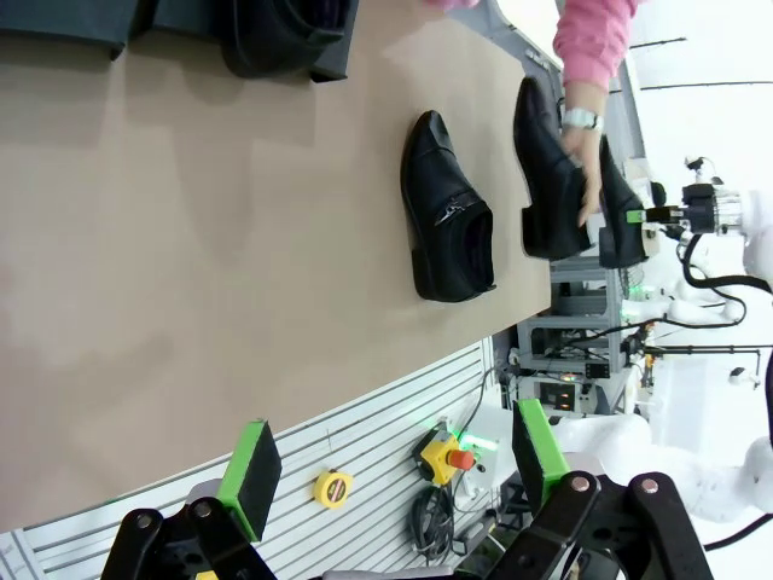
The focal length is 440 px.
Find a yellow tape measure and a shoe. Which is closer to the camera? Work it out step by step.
Yellow tape measure: at (333, 486), depth ~ 64.3 cm
Shoe: at (452, 222), depth ~ 54.7 cm
Depths: 54.7 < 64.3
Answer: shoe
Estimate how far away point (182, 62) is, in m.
0.341
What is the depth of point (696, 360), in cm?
292.3
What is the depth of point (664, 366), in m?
2.950
